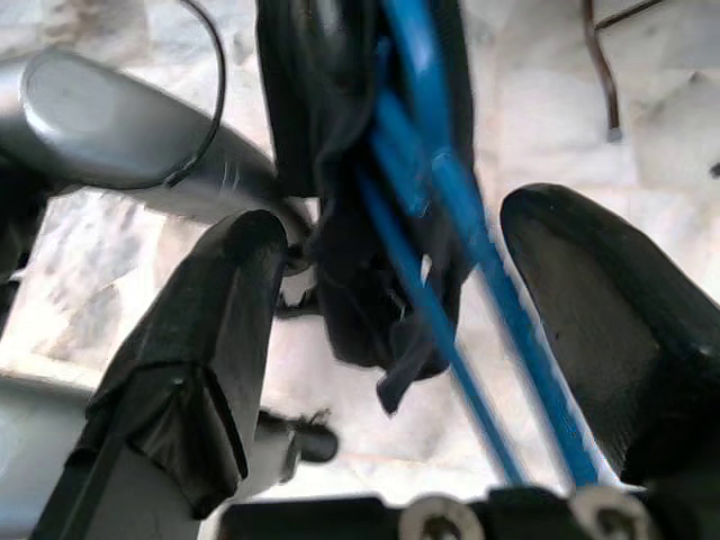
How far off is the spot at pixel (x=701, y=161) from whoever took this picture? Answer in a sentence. Its depth is about 809 mm.
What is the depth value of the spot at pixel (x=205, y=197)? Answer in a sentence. Its depth is about 369 mm.
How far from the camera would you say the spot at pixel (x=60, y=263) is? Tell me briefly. Estimated at 1022 mm.
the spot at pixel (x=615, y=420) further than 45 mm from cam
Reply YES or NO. YES
